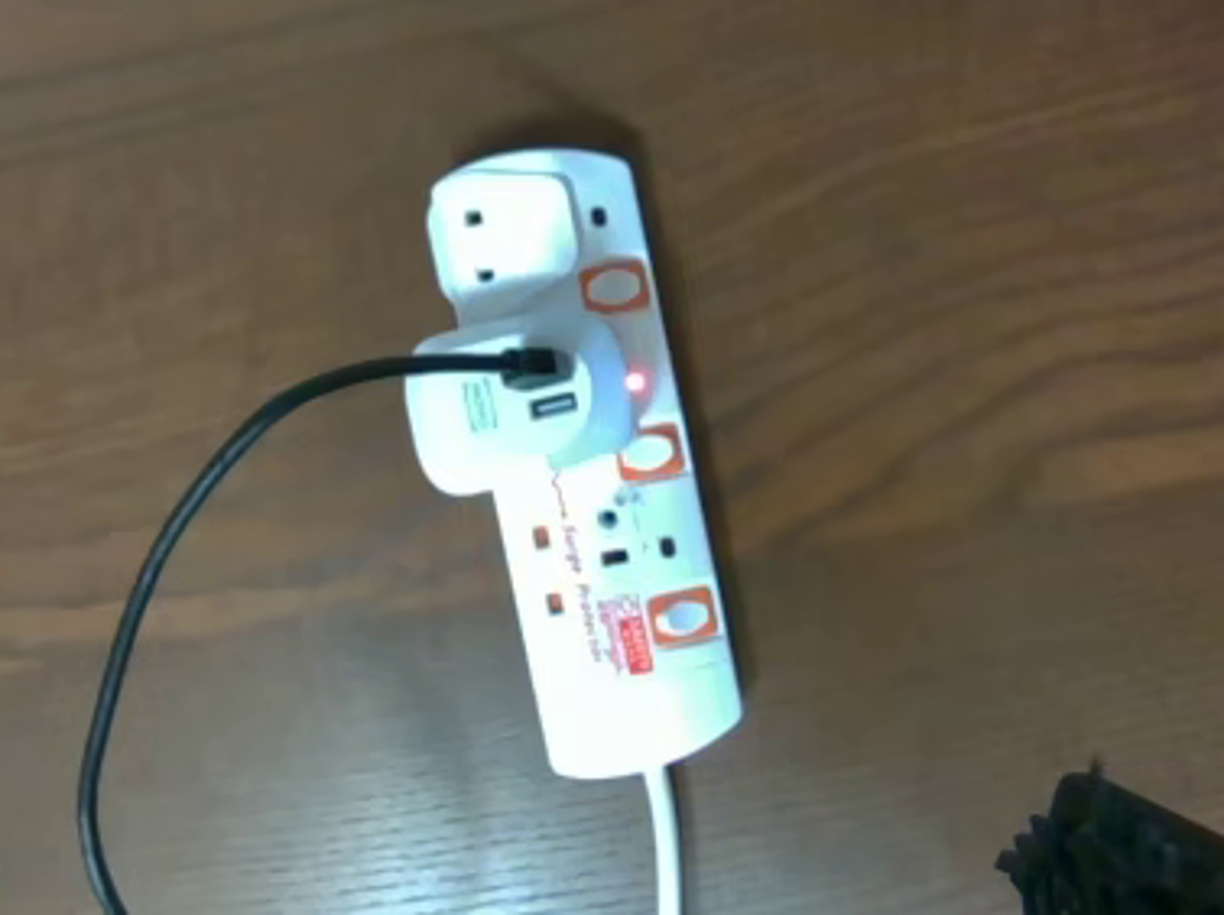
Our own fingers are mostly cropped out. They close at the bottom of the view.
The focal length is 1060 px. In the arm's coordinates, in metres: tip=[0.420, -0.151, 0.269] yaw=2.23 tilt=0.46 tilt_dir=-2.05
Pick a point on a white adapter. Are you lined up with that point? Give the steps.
White adapter: pixel (573, 439)
Where the gripper would land: (628, 613)
Error right in the picture ≈ -0.016 m
Error up in the picture ≈ 0.055 m
Picture right, in the arm's axes = (cos(yaw), sin(yaw)) = (cos(2.23), sin(2.23)) = (-0.612, 0.790)
Picture up, in the arm's axes = (-sin(yaw), cos(yaw)) = (-0.790, -0.612)
Move = error right * picture right + error up * picture up = -0.016 * (-0.612, 0.790) + 0.055 * (-0.790, -0.612) = (-0.034, -0.046) m
Goal = tip + move = (0.420, -0.151) + (-0.034, -0.046) = (0.386, -0.197) m
Length of the move = sqrt((-0.034)^2 + (-0.046)^2) = 0.057 m
Lined up (within 0.02 m)? 0.057 >= 0.02, so no
